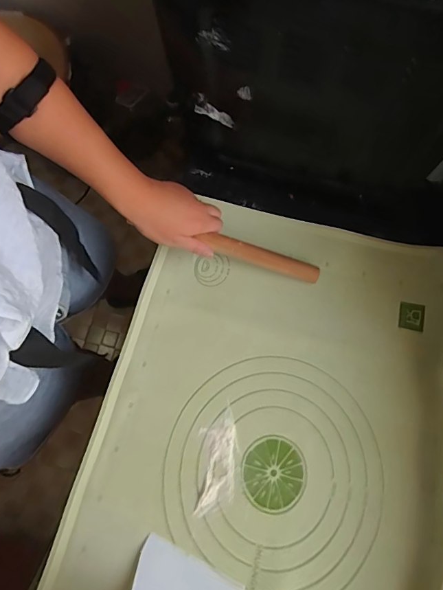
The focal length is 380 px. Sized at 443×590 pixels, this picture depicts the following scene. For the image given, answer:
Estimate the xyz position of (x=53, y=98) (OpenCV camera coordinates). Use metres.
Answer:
(-0.168, -0.199, 0.365)

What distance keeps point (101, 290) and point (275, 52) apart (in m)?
0.528

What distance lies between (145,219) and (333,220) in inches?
11.75

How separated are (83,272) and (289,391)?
1.090 feet

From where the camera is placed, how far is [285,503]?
0.516 metres

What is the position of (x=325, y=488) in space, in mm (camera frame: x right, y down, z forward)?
(130, 223, 516)

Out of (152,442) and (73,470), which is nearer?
(152,442)

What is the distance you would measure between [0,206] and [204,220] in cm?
26.9

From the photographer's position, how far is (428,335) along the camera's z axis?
20.97 inches

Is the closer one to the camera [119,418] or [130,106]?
[119,418]

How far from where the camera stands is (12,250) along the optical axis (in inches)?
11.49

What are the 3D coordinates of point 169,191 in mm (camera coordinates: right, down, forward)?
(-64, -136, 478)

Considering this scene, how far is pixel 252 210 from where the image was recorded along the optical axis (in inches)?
22.78

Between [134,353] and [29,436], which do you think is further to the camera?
[29,436]

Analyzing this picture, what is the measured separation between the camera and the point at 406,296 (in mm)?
546

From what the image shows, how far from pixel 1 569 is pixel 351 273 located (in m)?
1.245

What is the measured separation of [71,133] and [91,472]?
407 mm

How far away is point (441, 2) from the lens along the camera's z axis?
238 mm

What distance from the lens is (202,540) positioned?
515 millimetres

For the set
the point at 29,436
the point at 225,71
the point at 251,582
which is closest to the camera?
the point at 225,71

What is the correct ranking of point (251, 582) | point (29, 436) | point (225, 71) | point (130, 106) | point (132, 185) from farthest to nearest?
1. point (130, 106)
2. point (29, 436)
3. point (251, 582)
4. point (132, 185)
5. point (225, 71)

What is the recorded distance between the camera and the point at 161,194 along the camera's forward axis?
0.469 m

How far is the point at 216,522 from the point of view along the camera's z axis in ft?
1.694
